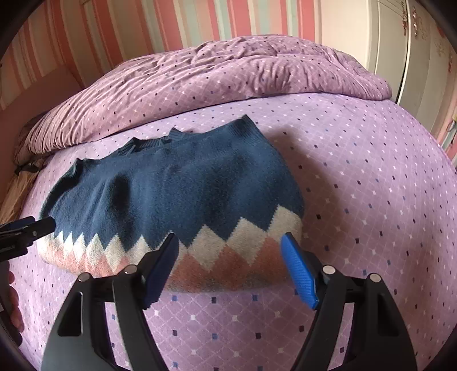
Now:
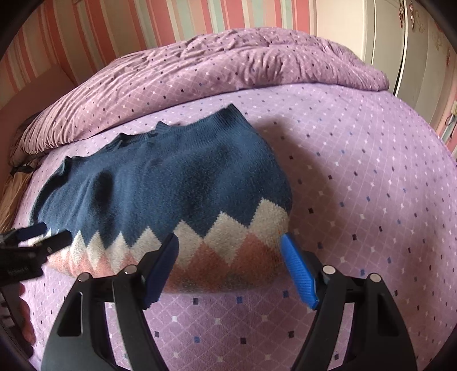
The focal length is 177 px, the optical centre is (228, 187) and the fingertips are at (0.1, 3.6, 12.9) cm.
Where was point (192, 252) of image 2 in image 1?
[216, 254]
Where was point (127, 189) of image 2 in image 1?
[146, 194]
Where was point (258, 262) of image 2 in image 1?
[276, 263]
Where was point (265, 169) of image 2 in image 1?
[280, 179]
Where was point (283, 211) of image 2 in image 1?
[297, 217]
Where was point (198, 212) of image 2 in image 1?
[219, 217]
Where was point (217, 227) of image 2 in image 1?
[239, 232]
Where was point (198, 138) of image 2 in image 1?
[214, 147]
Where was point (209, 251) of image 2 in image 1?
[232, 253]
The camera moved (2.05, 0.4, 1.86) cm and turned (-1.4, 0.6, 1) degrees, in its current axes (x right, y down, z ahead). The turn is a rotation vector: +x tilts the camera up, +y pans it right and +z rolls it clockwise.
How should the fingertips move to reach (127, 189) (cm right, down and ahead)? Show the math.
Match in image 1: (146, 194)
Lens distortion: too large to triangulate
Depth ≈ 21.9 cm
Right of the camera ≈ -14.2 cm
Down from the camera ≈ 0.3 cm
Offset = (right, down, depth) − fingertips = (-14.2, 0.3, 21.9) − (0.1, 3.6, 12.9) = (-14.3, -3.3, 9.0) cm
Would the fingertips close on that exact spot? no
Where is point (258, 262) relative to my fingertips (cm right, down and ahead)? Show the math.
Match in image 1: (276, 263)
Lens distortion: too large to triangulate
Depth ≈ 14.0 cm
Right of the camera ≈ 2.5 cm
Down from the camera ≈ 6.5 cm
Offset = (right, down, depth) − fingertips = (2.5, 6.5, 14.0) − (0.1, 3.6, 12.9) = (2.4, 2.9, 1.1) cm
Would the fingertips close on that exact spot? no
